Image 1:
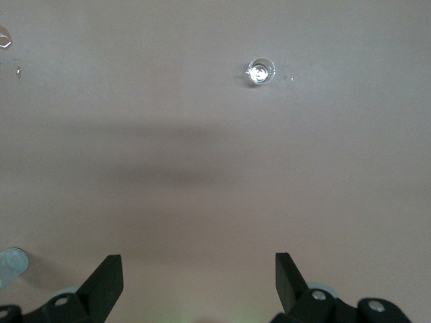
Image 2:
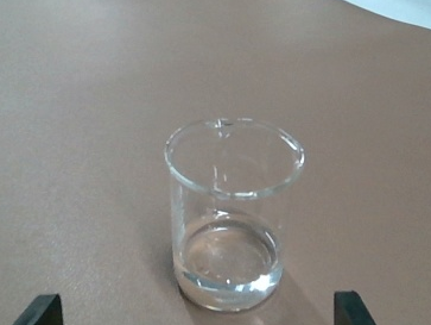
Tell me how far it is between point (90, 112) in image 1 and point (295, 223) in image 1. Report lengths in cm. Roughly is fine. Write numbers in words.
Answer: Fifty-one centimetres.
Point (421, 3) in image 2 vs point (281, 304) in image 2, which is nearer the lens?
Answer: Point (281, 304) in image 2.
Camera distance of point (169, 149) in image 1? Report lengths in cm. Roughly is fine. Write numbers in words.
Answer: Fifty-seven centimetres.
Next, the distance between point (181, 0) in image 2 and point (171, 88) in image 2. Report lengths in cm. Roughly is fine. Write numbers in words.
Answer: Twenty centimetres.
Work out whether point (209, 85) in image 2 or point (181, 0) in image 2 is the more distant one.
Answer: Point (181, 0) in image 2.
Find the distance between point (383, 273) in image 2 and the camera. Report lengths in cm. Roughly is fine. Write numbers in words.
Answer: Nineteen centimetres.
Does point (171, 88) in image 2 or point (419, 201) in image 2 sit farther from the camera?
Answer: Point (171, 88) in image 2.
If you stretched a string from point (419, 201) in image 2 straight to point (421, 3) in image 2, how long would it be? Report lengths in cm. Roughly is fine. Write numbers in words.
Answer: Forty centimetres.
